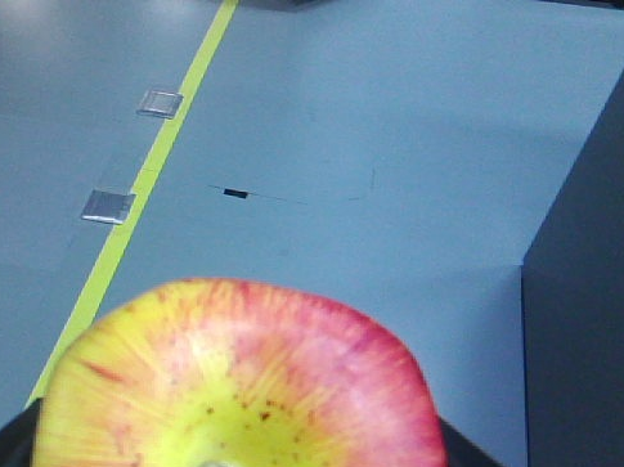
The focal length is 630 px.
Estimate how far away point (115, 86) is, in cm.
201.1
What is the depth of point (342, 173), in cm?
174.5
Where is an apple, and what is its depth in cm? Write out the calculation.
Position in the image: (239, 459)
Endpoints: (35, 448), (444, 448)
Size in pixels = 444 − 35 = 409 px
True size ≈ 6.4 cm
Depth = focal length × true size / size in pixels = 630 × 6.4 / 409 = 9.9 cm
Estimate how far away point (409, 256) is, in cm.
155.6
